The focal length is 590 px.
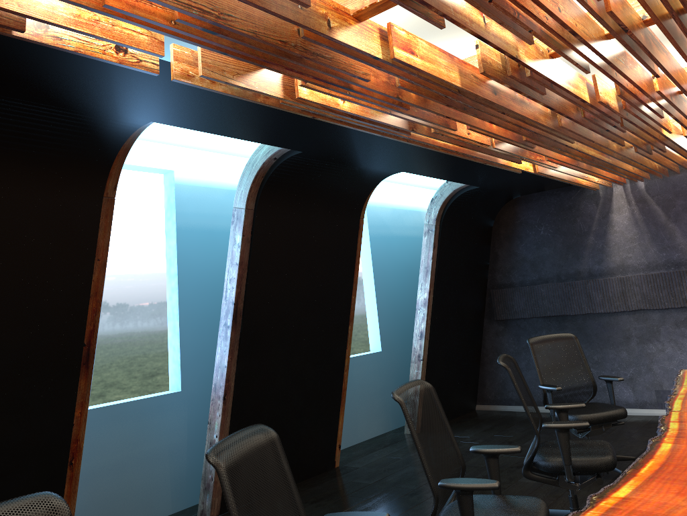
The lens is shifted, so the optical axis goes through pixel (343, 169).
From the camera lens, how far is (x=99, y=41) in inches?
109

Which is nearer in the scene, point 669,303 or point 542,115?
point 542,115

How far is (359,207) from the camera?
654 centimetres

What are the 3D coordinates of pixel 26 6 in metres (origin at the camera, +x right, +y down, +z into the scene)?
(-1.25, -0.64, 2.32)

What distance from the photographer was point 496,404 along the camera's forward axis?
874 cm

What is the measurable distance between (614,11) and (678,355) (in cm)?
617

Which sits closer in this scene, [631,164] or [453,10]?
[453,10]

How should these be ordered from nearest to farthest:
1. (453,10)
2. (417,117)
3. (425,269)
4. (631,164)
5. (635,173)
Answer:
(453,10) < (417,117) < (631,164) < (635,173) < (425,269)

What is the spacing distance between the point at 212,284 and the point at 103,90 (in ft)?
11.1

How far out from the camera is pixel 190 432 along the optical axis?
226 inches

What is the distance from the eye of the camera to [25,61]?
9.75 ft

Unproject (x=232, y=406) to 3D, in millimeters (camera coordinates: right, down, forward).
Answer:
(-1004, 2136, 5320)

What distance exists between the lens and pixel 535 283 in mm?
8568

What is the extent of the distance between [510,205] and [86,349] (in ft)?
21.2

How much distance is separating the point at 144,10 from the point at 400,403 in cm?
229

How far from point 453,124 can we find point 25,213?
121 inches

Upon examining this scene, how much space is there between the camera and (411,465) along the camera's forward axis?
20.4 feet

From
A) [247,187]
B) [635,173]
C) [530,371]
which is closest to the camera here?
[247,187]

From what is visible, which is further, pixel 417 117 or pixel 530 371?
pixel 530 371

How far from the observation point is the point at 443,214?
7918 millimetres

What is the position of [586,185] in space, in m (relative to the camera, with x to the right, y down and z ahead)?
(3.14, 0.21, 7.59)

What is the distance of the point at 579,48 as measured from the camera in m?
3.22

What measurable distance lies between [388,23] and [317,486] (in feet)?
15.6
